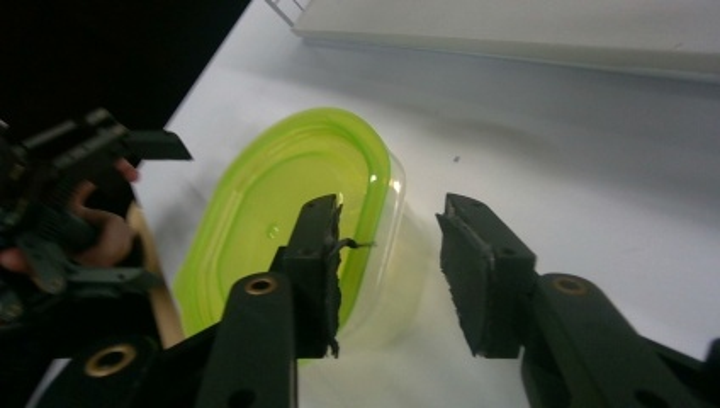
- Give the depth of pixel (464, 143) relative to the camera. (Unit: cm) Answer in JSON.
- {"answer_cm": 17.5}
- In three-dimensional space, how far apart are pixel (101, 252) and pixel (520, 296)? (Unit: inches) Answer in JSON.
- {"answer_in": 11.5}
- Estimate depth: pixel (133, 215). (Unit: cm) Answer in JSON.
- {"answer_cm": 46.4}
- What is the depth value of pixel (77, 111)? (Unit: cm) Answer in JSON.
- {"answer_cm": 95.8}
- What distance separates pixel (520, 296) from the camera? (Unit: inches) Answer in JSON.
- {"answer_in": 2.9}
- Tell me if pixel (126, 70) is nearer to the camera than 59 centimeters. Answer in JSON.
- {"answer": false}
